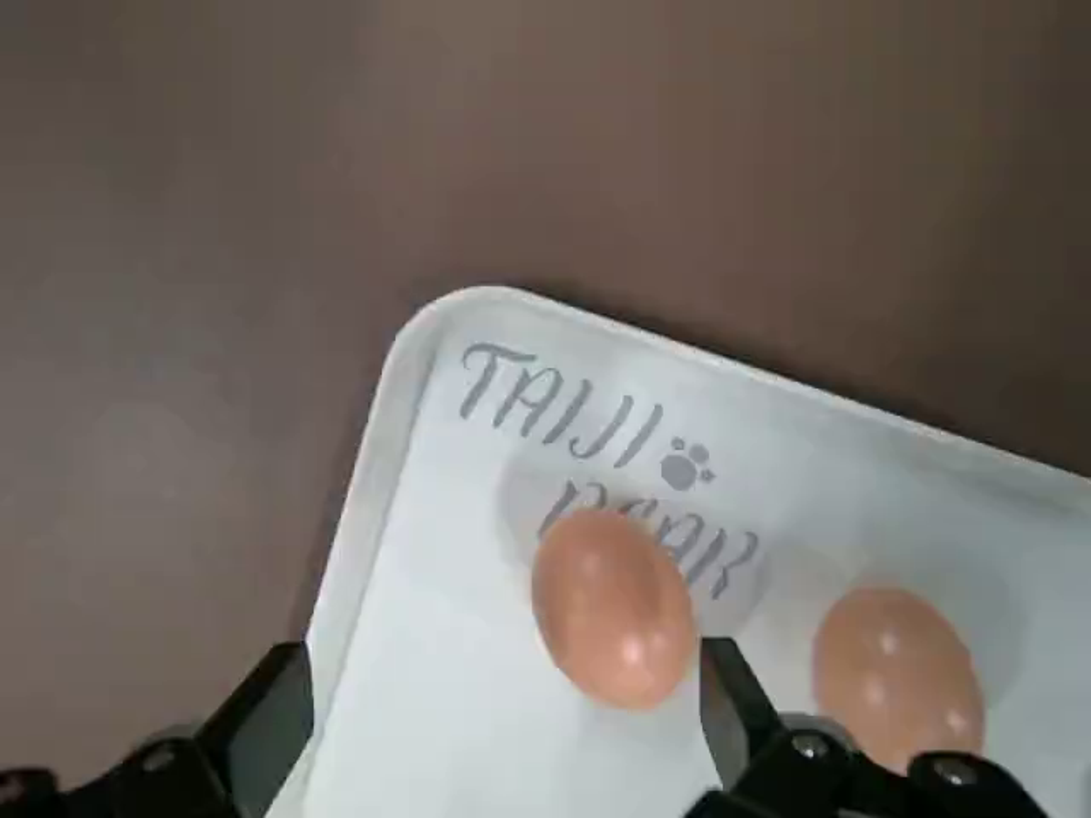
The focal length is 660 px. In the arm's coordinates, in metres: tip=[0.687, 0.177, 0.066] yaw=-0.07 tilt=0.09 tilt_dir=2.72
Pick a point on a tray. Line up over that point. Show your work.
Tray: pixel (524, 408)
Going straight down, the gripper lands at: (526, 598)
Error right in the image ~ -0.003 m
Error up in the image ~ 0.051 m
Image right, in the arm's axes = (cos(yaw), sin(yaw)) = (cos(-0.07), sin(-0.07)) = (0.998, -0.070)
Image up, in the arm's axes = (-sin(yaw), cos(yaw)) = (0.070, 0.998)
Move = error right * image right + error up * image up = -0.003 * (0.998, -0.070) + 0.051 * (0.070, 0.998) = (0.001, 0.051) m
Target = tip + move = (0.687, 0.177) + (0.001, 0.051) = (0.688, 0.228) m
Length of the move = sqrt(0.001**2 + 0.051**2) = 0.051 m
Already lined up (within 0.02 m)? 0.051 >= 0.02, so no
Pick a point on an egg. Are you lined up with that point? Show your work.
Egg: pixel (607, 588)
Going straight down, the gripper lands at: (526, 598)
Error right in the image ~ 0.024 m
Error up in the image ~ 0.007 m
Image right, in the arm's axes = (cos(yaw), sin(yaw)) = (cos(-0.07), sin(-0.07)) = (0.998, -0.070)
Image up, in the arm's axes = (-sin(yaw), cos(yaw)) = (0.070, 0.998)
Move = error right * image right + error up * image up = 0.024 * (0.998, -0.070) + 0.007 * (0.070, 0.998) = (0.024, 0.005) m
Target = tip + move = (0.687, 0.177) + (0.024, 0.005) = (0.711, 0.182) m
Length of the move = sqrt(0.024**2 + 0.005**2) = 0.025 m
Lined up (within 0.02 m)? 0.025 >= 0.02, so no
